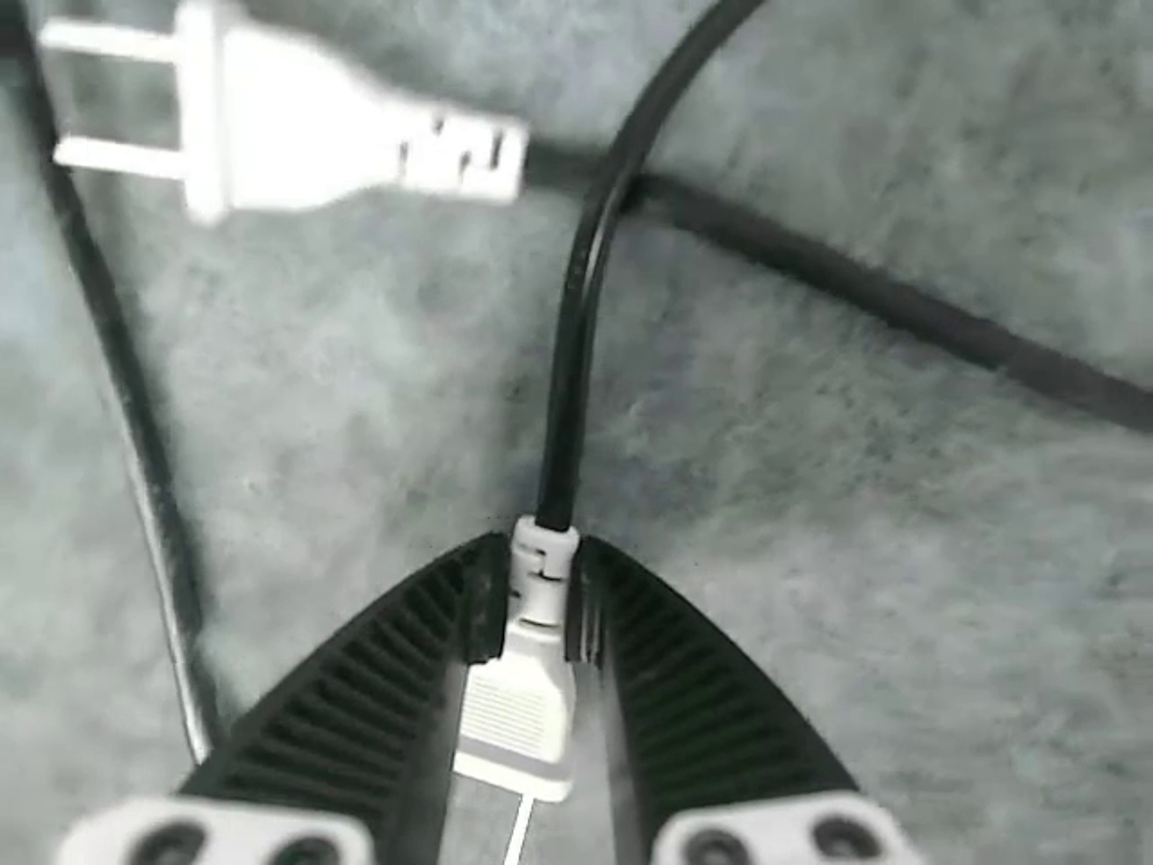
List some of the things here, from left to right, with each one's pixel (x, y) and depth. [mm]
black power cord: [175, 568]; 127 mm
black power cord: [604, 200]; 104 mm
black power cord: [766, 242]; 106 mm

